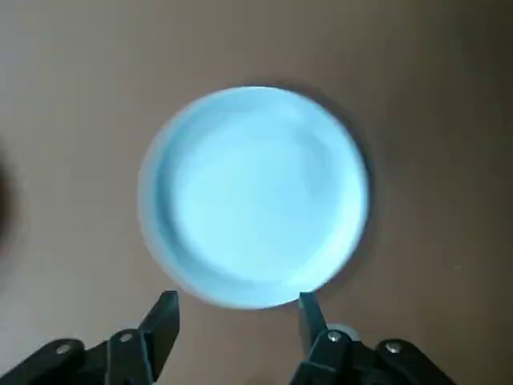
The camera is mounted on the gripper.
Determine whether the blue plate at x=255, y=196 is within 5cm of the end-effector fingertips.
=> nope
